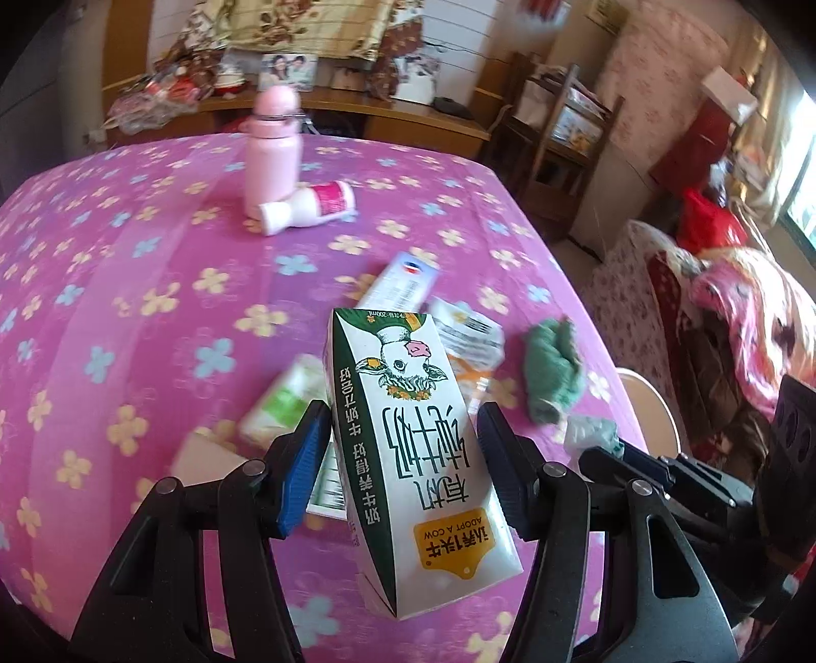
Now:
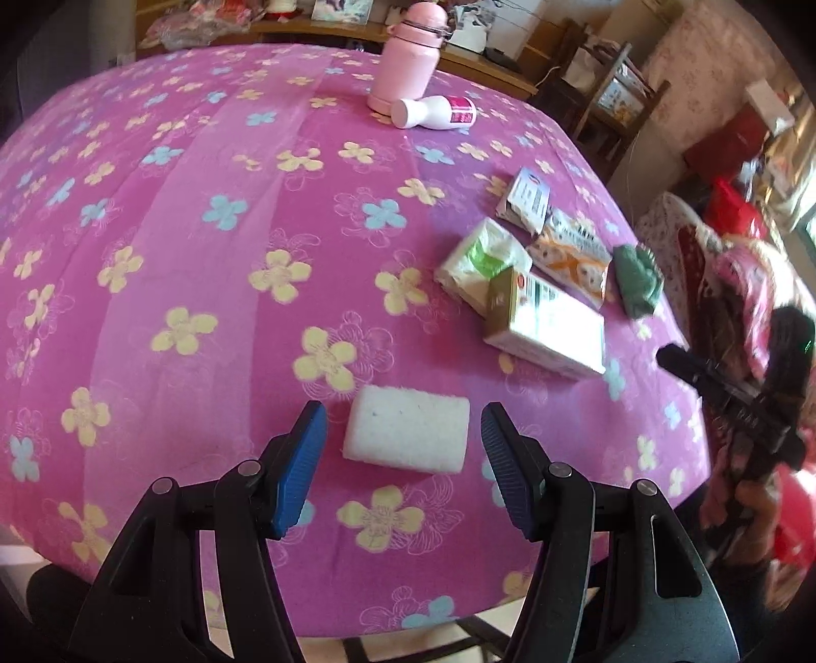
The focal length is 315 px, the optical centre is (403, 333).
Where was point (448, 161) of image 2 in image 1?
[309, 268]
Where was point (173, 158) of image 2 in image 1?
[76, 299]
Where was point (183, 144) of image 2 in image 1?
[85, 282]
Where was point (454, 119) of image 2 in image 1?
[324, 211]
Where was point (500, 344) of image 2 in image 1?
hidden
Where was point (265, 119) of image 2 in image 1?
[148, 247]
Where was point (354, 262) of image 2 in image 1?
[178, 417]
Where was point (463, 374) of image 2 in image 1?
hidden
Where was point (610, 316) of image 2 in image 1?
hidden
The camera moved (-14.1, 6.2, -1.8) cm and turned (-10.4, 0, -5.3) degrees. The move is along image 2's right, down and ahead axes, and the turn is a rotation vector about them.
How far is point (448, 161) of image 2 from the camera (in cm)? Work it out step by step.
Match in image 1: (309, 268)
Lens distortion: too large to triangulate
Depth by eye ≈ 31.7 cm
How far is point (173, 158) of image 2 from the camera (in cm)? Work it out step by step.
Match in image 1: (76, 299)
Lens distortion: too large to triangulate
Depth by eye ≈ 20.9 cm
